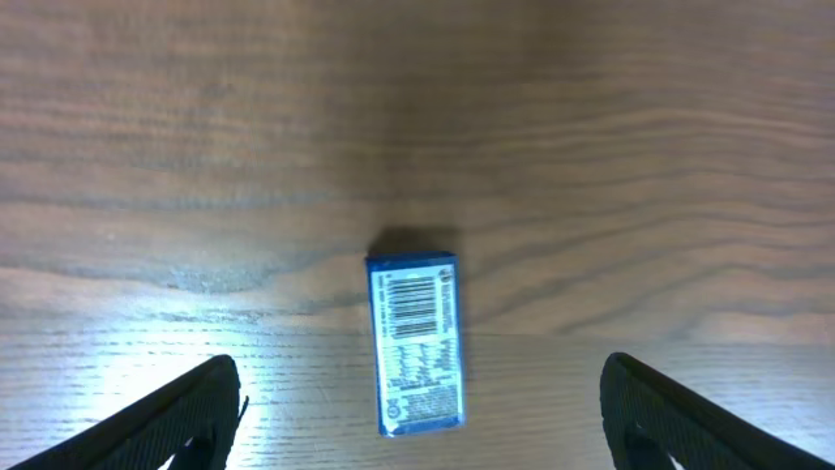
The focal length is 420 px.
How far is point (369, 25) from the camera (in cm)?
18.6
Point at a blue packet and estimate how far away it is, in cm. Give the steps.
Pixel: (412, 278)
Edge pixels: (375, 347), (459, 340)
Size in the image = √((459 − 375)² + (347 − 340)²) = 84 px
Actual size ≈ 3.6 cm
Depth = focal length × actual size / size in the image = 420 × 3.6 / 84 = 18.0 cm
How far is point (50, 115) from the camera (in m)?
0.167
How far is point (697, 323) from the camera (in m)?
0.232
